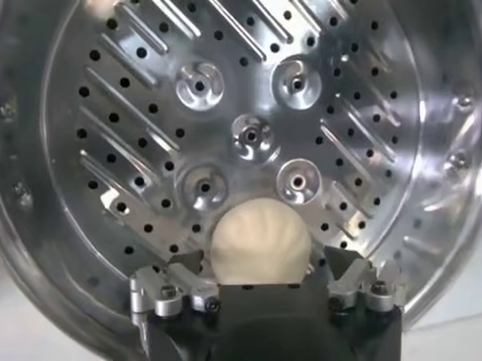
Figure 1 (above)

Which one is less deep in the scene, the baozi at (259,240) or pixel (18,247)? pixel (18,247)
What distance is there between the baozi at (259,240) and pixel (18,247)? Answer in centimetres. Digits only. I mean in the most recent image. 14.7
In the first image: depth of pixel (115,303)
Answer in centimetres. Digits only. 21.1
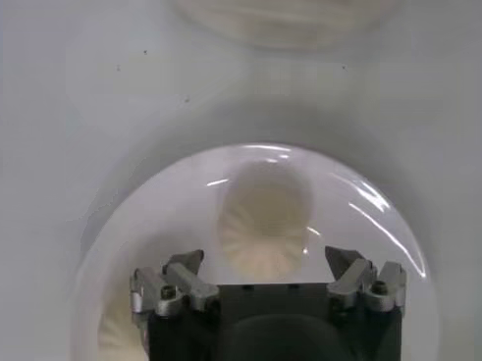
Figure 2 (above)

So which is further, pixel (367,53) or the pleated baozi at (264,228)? pixel (367,53)
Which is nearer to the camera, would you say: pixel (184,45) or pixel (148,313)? pixel (148,313)
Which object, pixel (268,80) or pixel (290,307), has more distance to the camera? pixel (268,80)
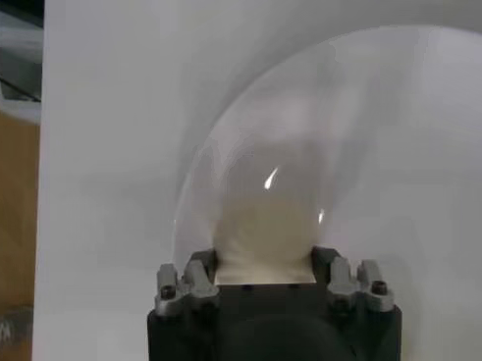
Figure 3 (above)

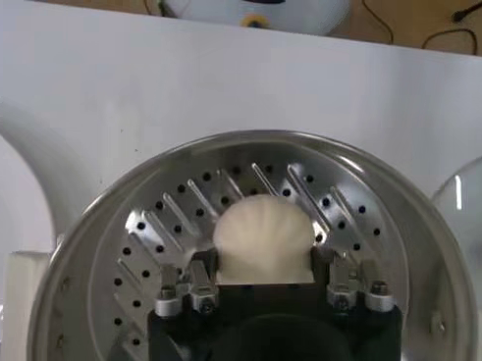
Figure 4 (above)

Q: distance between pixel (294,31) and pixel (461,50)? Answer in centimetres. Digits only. 68.3
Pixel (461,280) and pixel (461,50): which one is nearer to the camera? pixel (461,280)
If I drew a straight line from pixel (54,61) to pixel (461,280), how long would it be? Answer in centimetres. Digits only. 46.3
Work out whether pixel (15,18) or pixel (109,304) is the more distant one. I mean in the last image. pixel (15,18)
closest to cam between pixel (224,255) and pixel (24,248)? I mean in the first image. pixel (24,248)
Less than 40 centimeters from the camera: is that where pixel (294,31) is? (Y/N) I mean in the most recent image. N
